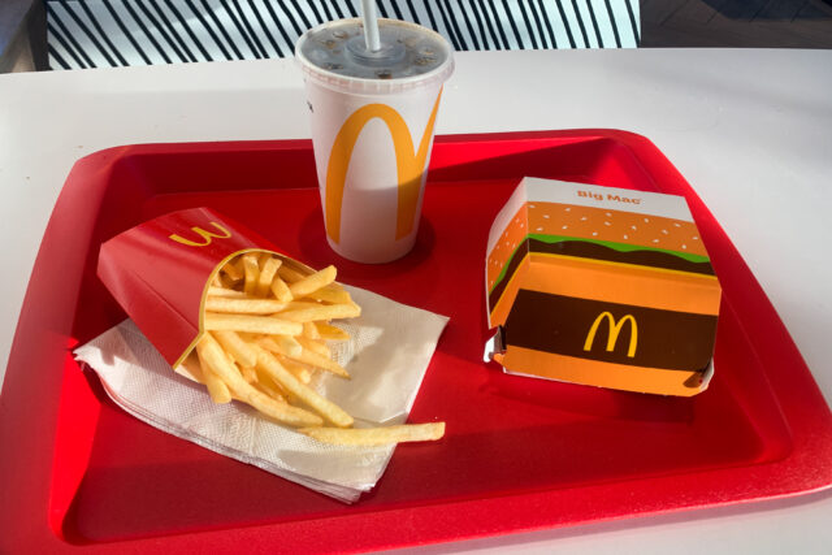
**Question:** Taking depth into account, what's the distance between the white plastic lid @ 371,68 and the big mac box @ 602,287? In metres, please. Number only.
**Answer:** 0.18

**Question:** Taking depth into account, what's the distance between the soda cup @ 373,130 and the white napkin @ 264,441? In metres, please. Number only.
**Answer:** 0.18

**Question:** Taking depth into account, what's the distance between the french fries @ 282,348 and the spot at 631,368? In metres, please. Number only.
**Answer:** 0.19

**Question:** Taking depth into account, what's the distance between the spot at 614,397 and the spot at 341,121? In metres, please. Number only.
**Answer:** 0.22

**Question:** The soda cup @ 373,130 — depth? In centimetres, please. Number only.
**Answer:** 45

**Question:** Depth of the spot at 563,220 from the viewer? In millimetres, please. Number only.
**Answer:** 445

